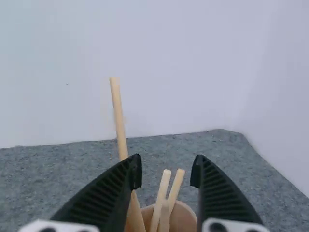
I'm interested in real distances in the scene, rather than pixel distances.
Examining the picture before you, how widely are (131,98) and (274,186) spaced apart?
1.062ft

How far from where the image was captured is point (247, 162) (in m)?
0.461

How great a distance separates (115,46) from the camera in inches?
14.88

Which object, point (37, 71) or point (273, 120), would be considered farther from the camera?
point (273, 120)

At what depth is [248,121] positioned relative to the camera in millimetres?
546

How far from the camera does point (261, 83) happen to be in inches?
19.50

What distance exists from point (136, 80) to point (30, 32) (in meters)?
0.186

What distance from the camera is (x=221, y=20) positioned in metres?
0.417

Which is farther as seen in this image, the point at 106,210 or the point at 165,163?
the point at 165,163

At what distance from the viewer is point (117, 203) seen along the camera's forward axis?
8.8 cm

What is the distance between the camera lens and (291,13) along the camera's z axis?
0.412 metres

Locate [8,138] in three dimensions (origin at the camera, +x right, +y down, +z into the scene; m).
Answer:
(-0.274, 0.041, 0.395)

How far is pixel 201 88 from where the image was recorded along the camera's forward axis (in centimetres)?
49.2

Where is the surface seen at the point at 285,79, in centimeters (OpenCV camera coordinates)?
(25.5, -7.4, 44.3)

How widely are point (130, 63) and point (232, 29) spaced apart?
8.48 inches

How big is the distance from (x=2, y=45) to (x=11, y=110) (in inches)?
4.44
